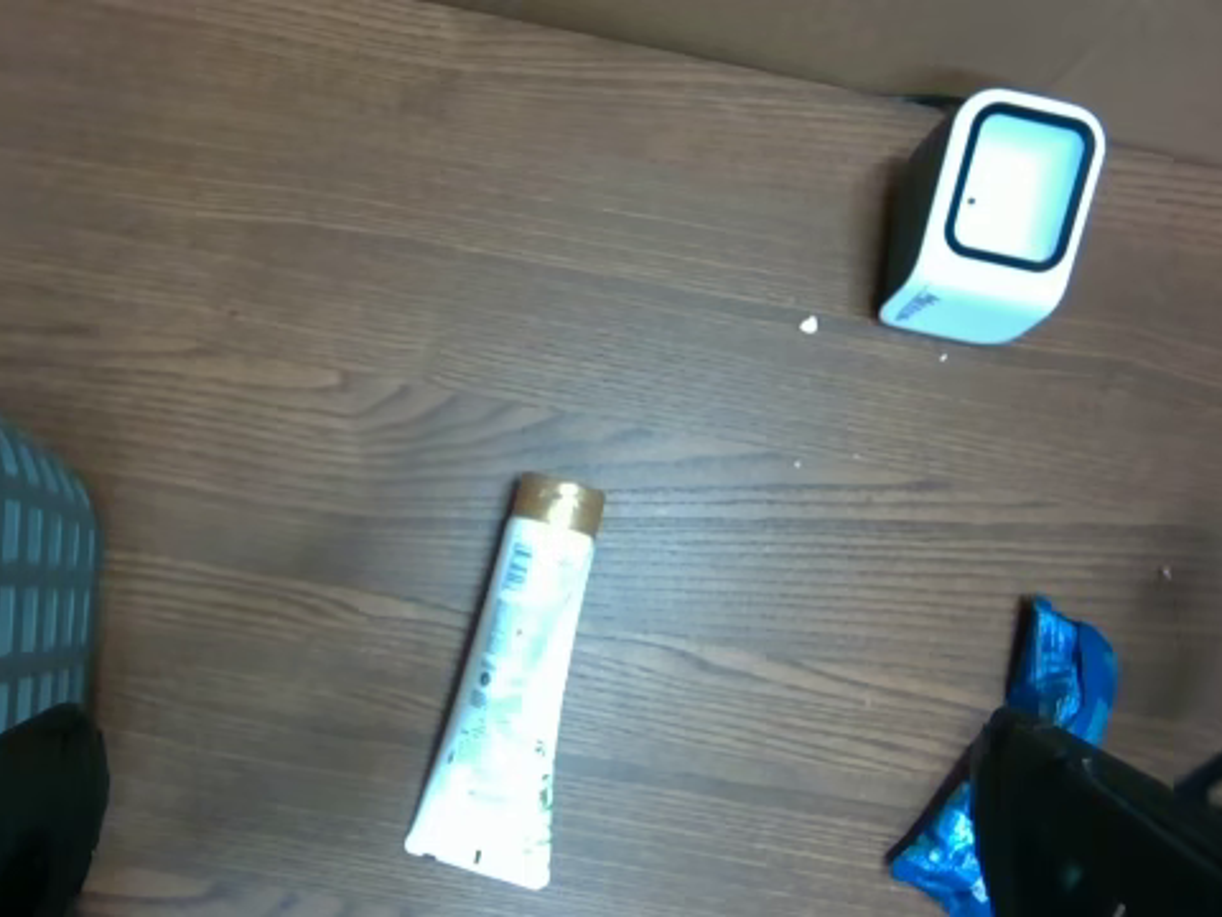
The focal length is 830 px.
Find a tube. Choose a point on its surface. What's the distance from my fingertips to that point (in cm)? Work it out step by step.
Where the fingertips would meet: at (517, 754), depth ≈ 9.5 cm
Tube: at (479, 829), depth ≈ 43.3 cm
Forward = object depth - fingertip depth = 43.3 - 9.5 = 33.8 cm
Right of the fingertips ≈ -2.3 cm
Down from the fingertips ≈ 15.9 cm
Distance = √(forward² + right² + down²) = √(33.8² + (-2.3)² + 15.9²) = 37.4 cm
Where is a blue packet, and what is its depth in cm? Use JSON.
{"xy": [1062, 671], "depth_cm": 47.1}
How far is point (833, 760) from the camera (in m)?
0.47
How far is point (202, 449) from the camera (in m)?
0.47
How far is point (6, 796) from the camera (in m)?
0.08
